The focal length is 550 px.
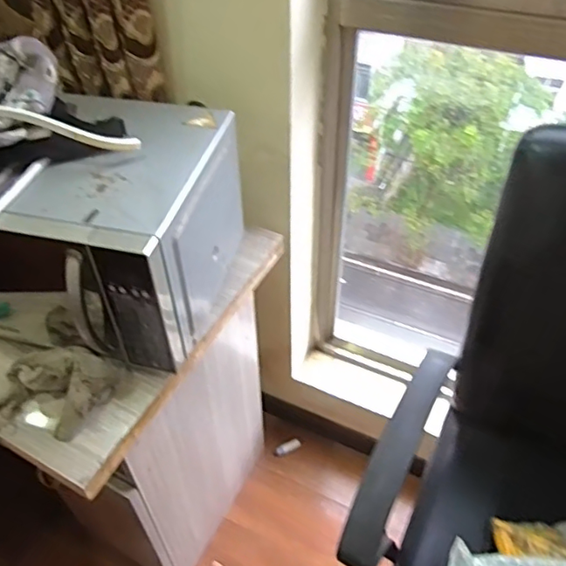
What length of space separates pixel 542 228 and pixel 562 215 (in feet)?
0.103

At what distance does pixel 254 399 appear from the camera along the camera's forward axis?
1.400 metres

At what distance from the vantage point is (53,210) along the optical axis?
26.72 inches

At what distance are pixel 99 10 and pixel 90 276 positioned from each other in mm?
461

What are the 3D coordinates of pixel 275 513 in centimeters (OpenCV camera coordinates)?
(-2.7, 63.7, 154.8)

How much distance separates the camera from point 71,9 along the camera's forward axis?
870 mm

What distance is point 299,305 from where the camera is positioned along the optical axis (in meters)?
1.374

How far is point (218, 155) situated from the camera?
0.787m

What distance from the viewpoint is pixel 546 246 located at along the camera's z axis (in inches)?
32.78

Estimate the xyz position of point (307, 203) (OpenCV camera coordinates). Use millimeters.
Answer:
(48, -172, 1169)

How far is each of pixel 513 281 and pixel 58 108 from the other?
726 millimetres

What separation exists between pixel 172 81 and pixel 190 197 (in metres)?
0.361

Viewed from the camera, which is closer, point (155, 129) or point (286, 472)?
point (155, 129)

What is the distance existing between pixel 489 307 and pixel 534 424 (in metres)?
0.232

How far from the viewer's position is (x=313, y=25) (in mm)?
892

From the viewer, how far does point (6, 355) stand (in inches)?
34.23

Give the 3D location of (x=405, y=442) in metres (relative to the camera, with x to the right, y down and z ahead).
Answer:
(0.187, 0.246, 0.874)

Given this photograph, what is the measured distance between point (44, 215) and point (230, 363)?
579mm

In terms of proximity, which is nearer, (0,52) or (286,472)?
(0,52)

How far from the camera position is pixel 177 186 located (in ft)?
2.291
